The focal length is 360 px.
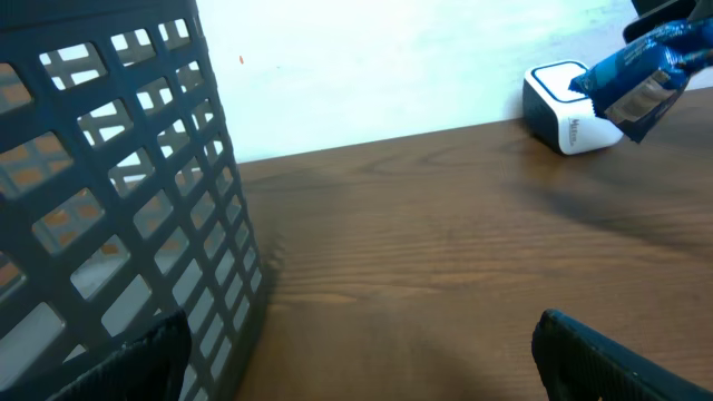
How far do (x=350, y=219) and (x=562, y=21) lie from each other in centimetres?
42.4

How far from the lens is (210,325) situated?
0.228m

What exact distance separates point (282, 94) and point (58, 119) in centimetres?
45.8

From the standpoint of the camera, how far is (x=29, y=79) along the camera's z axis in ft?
0.377

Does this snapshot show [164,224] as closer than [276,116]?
Yes

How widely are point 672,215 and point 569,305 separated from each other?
161mm

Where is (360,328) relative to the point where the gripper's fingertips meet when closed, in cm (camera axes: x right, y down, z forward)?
(0.2, 6.8, 19.5)

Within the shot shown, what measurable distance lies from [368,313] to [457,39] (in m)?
0.423

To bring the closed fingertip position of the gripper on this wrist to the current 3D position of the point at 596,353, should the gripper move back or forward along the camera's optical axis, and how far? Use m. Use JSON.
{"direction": "back", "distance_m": 0.024}

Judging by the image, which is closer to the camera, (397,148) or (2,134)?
(2,134)

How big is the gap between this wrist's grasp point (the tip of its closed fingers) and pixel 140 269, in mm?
119

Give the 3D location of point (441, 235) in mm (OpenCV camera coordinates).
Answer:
(84, 35, 369)

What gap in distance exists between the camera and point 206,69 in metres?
0.230

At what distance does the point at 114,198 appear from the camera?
149mm

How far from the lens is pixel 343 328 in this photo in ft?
0.960

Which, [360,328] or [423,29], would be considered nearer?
[360,328]

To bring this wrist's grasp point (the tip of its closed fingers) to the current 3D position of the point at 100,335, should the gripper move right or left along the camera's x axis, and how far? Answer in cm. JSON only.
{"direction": "left", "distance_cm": 9.8}

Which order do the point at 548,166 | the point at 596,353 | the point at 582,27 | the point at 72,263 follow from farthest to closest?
1. the point at 582,27
2. the point at 548,166
3. the point at 72,263
4. the point at 596,353

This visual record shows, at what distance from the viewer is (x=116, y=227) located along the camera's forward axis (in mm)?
149

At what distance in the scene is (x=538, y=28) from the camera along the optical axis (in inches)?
20.46

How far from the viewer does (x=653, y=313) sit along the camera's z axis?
0.842ft

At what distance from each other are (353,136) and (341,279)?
31.7 cm

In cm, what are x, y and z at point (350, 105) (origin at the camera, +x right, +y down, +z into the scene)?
(-1.3, -15.2, 57.4)

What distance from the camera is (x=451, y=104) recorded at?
576 mm

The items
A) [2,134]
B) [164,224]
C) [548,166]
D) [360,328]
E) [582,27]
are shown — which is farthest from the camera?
[582,27]

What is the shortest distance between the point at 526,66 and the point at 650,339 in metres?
0.430

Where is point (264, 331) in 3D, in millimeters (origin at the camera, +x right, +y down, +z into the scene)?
(-80, 110, 305)
